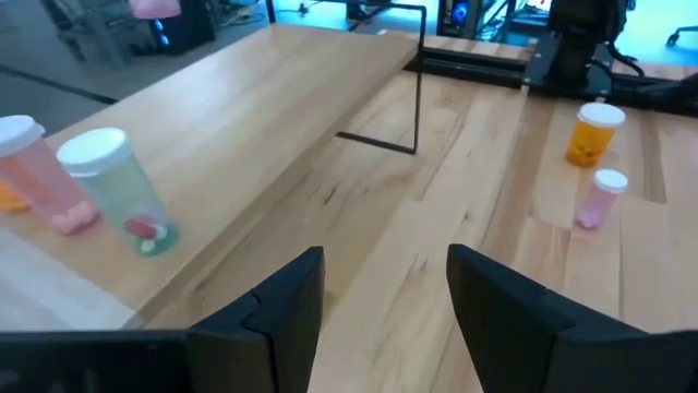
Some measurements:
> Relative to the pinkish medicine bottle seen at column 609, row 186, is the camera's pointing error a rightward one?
No
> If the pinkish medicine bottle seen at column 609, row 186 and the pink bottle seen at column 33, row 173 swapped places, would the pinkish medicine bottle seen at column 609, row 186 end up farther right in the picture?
No
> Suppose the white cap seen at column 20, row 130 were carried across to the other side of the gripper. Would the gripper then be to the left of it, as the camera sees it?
Yes
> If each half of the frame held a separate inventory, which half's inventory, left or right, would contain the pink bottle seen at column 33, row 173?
Left
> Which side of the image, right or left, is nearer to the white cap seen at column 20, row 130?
Left
